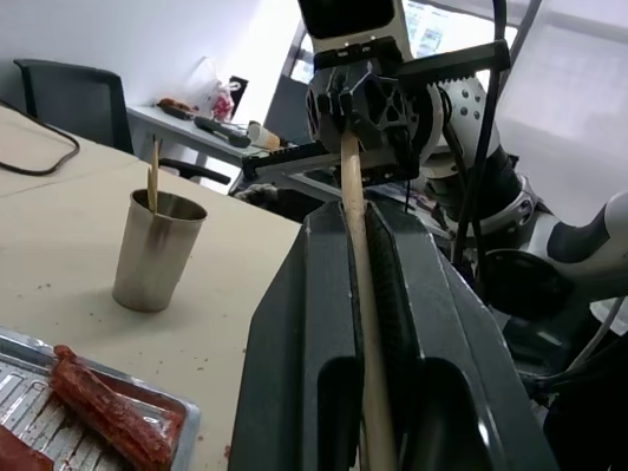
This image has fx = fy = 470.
How long do you think the cup is?
(A) 407 mm
(B) 102 mm
(C) 203 mm
(B)
Check whether the width of the cup is under 37 mm.
(A) Yes
(B) No
(B)
